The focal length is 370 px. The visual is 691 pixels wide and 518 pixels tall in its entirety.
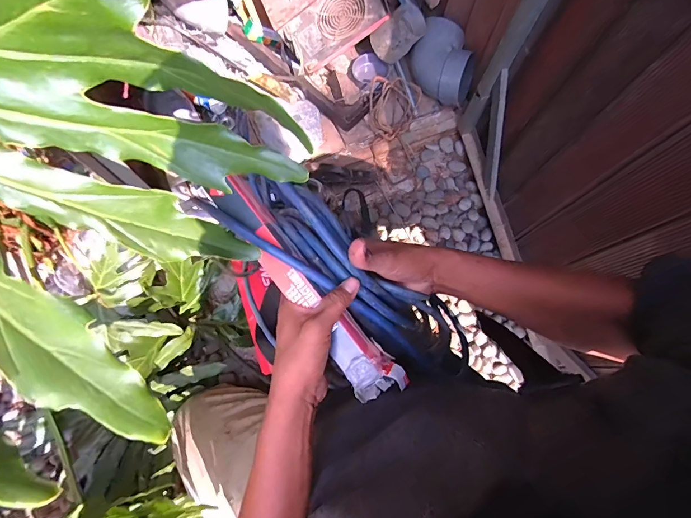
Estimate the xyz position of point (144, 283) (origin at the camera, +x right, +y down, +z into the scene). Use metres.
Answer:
(-0.352, 0.043, 0.655)

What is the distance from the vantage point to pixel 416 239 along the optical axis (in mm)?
915

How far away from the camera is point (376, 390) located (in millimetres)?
402

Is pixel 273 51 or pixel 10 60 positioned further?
pixel 273 51

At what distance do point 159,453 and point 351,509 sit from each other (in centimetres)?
64.0

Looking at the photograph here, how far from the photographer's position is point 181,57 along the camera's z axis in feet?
0.726

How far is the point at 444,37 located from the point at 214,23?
557mm

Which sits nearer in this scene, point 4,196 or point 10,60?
point 10,60

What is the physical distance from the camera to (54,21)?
0.197 meters

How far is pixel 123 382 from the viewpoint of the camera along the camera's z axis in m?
0.234

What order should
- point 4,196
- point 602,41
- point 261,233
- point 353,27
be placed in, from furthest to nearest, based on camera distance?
point 353,27, point 602,41, point 261,233, point 4,196

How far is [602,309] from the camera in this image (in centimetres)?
36.1

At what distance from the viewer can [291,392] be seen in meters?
0.356

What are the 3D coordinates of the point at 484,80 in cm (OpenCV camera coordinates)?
(29.8, -38.3, 79.5)

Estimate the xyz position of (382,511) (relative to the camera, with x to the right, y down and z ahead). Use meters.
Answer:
(0.024, 0.160, 0.239)

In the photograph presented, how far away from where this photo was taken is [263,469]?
1.135 feet

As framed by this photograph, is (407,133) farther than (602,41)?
Yes

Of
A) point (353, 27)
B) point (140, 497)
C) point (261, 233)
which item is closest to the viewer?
point (261, 233)

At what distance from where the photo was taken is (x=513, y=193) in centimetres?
79.2

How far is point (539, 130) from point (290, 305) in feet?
1.902

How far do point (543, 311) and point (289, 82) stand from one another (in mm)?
773

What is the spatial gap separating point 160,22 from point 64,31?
2.848 ft
